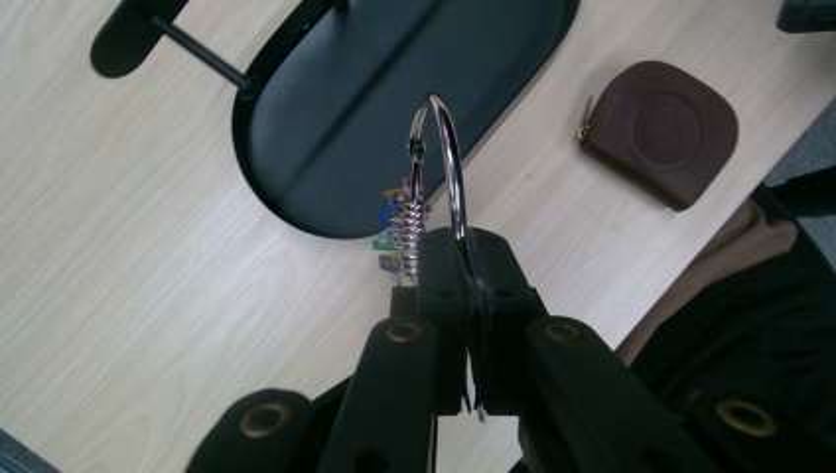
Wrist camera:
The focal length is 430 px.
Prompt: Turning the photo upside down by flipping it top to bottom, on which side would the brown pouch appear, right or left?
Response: Right

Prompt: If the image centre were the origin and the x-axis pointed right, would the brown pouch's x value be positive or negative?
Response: Positive

